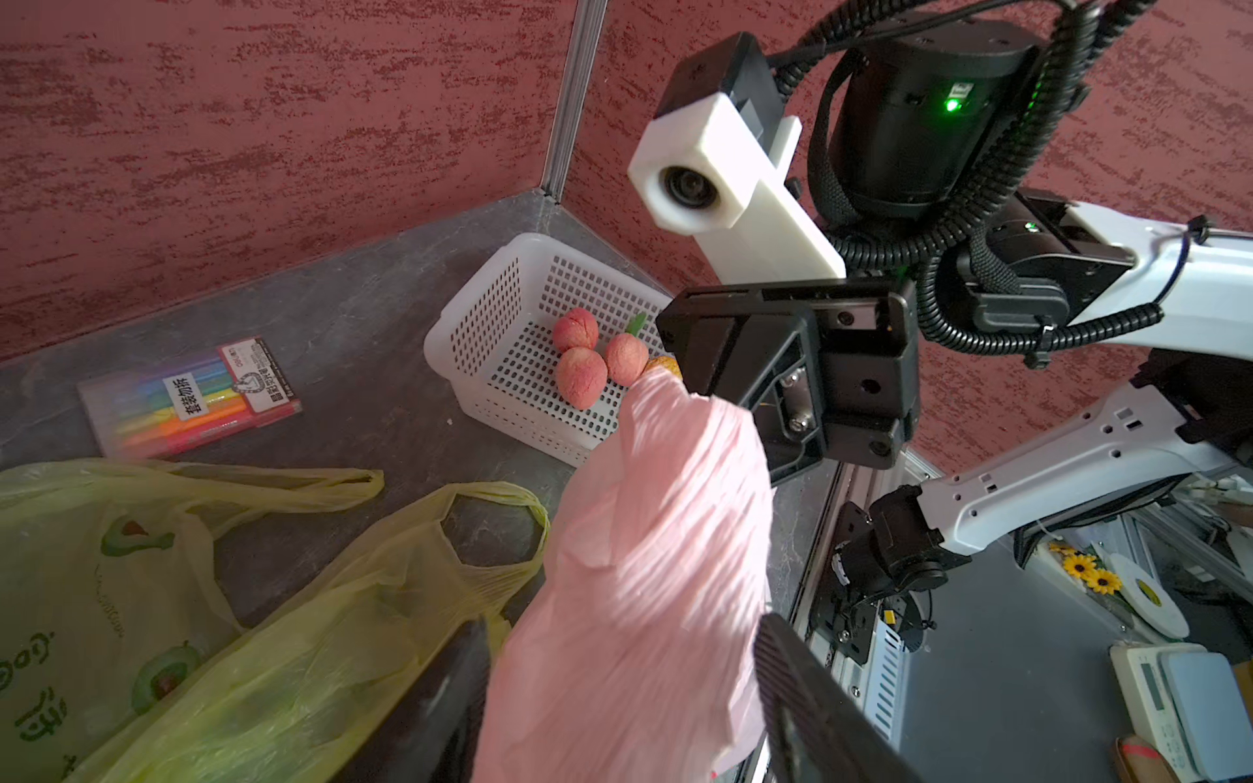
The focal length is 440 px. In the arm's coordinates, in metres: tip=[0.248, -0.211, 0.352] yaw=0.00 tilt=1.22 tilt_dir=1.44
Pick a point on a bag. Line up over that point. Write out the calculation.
Bag: pixel (276, 710)
Spot straight below the gripper: (622, 637)
Gap right in the picture ~ -0.140 m
Gap up in the picture ~ 0.021 m, ignoring height (the point only appears below the landing spot because of the viewpoint)
Picture right, in the arm's axes = (cos(yaw), sin(yaw)) = (cos(0.00), sin(0.00)) = (1.000, 0.000)
Picture up, in the arm's axes = (-sin(yaw), cos(yaw)) = (0.000, 1.000)
Move = gap right * picture right + gap up * picture up = -0.140 * (1.000, 0.000) + 0.021 * (0.000, 1.000) = (-0.140, 0.021) m
Goal = tip + move = (0.248, -0.211) + (-0.140, 0.021) = (0.108, -0.190) m
Length of the move = sqrt((-0.140)**2 + 0.021**2) = 0.142 m
Lined up before the move (within 0.02 m)? 0.142 >= 0.02, so no
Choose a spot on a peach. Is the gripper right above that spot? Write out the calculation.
Peach: pixel (581, 373)
Spot straight below the gripper: (622, 637)
Gap right in the picture ~ 0.046 m, ignoring height (the point only appears left of the landing spot because of the viewpoint)
Gap up in the picture ~ 0.338 m
Picture right, in the arm's axes = (cos(yaw), sin(yaw)) = (cos(0.00), sin(0.00)) = (1.000, 0.000)
Picture up, in the arm's axes = (-sin(yaw), cos(yaw)) = (0.000, 1.000)
Move = gap right * picture right + gap up * picture up = 0.046 * (1.000, 0.000) + 0.338 * (0.000, 1.000) = (0.046, 0.338) m
Goal = tip + move = (0.248, -0.211) + (0.046, 0.338) = (0.294, 0.127) m
Length of the move = sqrt(0.046**2 + 0.338**2) = 0.341 m
Lined up (within 0.02 m)? 0.341 >= 0.02, so no
